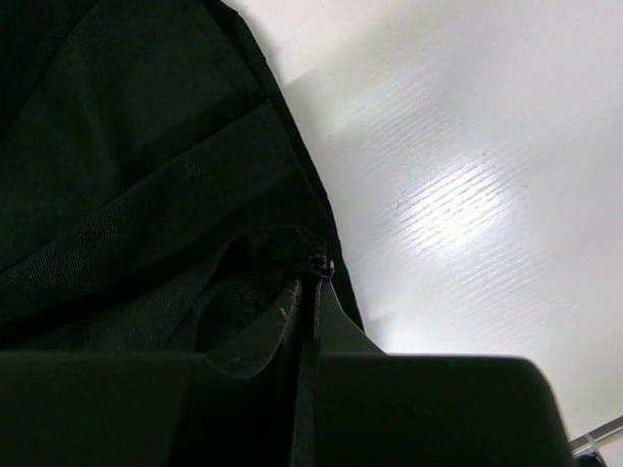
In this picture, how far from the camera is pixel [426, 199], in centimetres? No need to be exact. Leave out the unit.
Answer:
24
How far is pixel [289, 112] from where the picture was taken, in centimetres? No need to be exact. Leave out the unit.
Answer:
21
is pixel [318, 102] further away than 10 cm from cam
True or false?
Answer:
True.
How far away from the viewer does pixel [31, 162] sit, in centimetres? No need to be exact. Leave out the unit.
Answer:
22
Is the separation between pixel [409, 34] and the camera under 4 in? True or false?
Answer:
False.
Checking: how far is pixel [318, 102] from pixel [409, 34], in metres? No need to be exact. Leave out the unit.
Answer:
0.06
